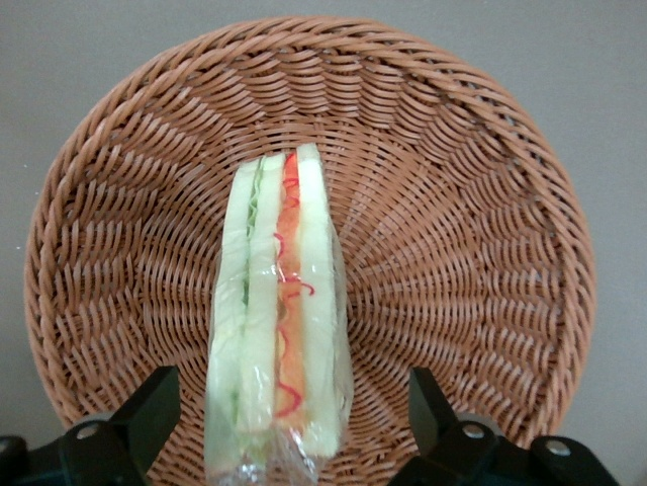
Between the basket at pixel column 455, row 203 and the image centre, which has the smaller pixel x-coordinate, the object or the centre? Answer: the centre
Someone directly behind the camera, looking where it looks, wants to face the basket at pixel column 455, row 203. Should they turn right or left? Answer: right
